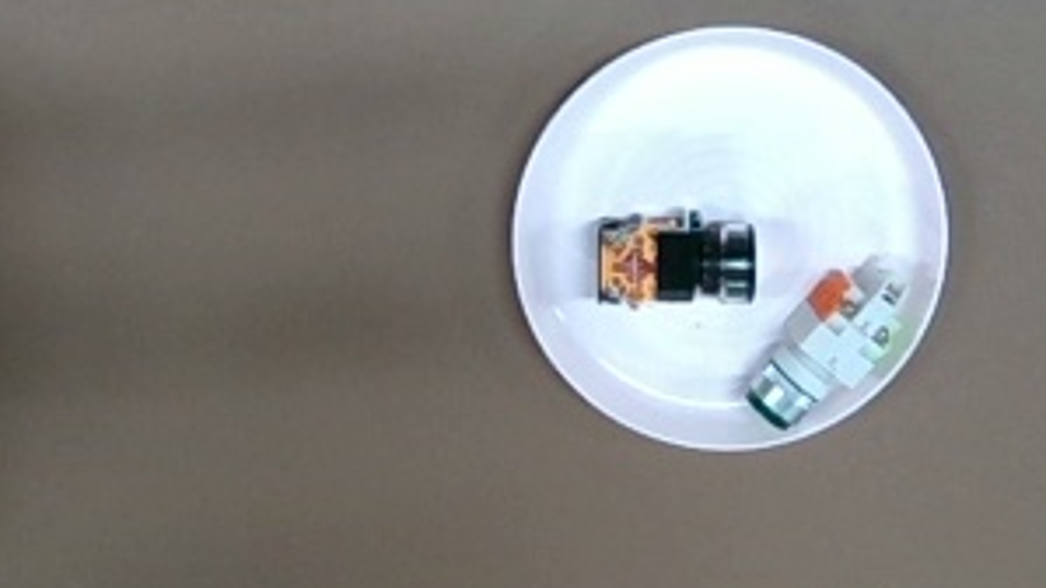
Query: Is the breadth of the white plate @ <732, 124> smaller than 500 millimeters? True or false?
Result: true
